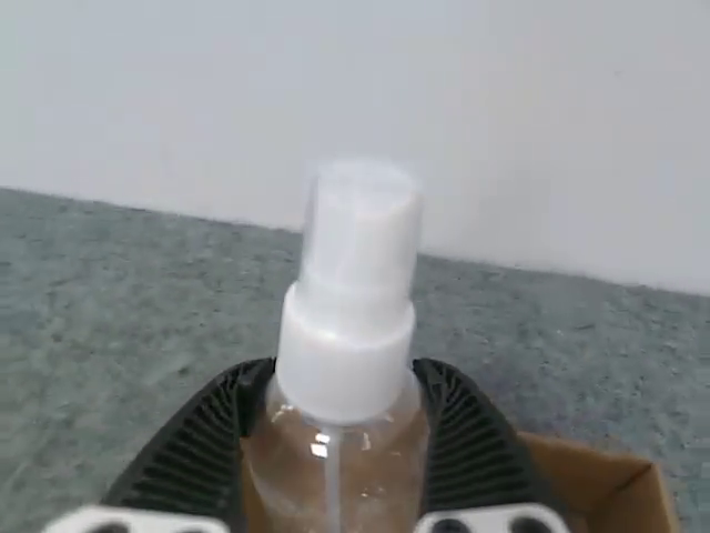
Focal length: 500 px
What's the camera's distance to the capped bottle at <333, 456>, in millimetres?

about 111 mm

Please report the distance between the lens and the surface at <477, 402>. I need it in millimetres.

about 108 mm

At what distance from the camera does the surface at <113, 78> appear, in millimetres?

about 367 mm

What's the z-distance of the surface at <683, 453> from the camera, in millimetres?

about 317 mm

